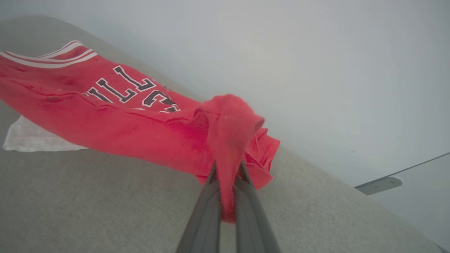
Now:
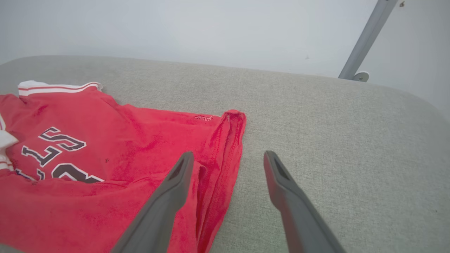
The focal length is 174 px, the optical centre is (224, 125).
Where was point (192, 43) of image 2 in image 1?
[227, 75]
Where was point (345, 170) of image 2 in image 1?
out of view
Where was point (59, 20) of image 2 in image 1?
out of view
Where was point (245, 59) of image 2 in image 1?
[277, 113]
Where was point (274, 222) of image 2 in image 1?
out of view
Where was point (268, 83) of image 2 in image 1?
[298, 187]
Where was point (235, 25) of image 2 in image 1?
[284, 80]
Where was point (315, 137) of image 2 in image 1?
out of view
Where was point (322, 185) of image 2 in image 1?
out of view
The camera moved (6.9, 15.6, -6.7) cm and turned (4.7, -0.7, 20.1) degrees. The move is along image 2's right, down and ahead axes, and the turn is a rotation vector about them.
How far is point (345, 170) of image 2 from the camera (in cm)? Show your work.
In image 1: out of view, so can't triangulate
Depth ≈ 21.4 cm
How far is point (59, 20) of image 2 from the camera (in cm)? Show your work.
In image 1: out of view, so can't triangulate
Depth ≈ 50.8 cm
